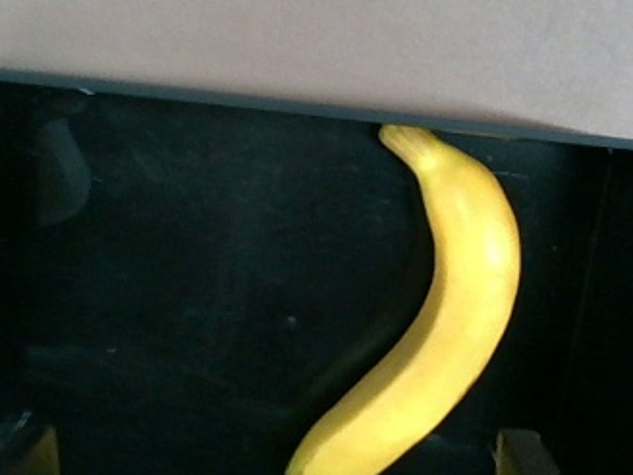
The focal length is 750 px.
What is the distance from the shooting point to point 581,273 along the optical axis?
1.241 ft

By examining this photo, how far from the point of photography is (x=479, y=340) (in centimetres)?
33.9

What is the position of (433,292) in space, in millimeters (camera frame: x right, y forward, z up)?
(55, 354, -25)

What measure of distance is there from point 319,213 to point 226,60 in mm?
85

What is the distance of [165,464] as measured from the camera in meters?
0.398

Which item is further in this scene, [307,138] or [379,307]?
[379,307]

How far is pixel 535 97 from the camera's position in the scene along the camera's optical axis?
35.5cm

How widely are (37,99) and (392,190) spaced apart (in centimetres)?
17.1

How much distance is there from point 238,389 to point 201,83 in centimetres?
15.5

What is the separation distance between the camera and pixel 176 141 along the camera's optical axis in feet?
1.146

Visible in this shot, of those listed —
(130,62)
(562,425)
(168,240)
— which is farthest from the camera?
(562,425)

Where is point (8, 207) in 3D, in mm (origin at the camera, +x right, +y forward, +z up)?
(-146, 354, 14)

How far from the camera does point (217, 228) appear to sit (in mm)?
362

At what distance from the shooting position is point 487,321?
0.337m

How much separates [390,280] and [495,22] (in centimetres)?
13.4

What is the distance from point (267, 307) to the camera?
375 mm

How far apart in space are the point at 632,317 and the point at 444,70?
14.2 centimetres

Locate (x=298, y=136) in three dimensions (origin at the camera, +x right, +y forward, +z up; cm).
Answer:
(-0.9, 35.2, 4.8)

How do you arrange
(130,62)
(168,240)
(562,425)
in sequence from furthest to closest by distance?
(562,425) → (168,240) → (130,62)

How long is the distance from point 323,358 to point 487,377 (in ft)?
0.282

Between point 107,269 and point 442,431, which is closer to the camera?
point 107,269

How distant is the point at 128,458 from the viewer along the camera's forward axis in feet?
1.300

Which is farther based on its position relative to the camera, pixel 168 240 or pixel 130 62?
pixel 168 240
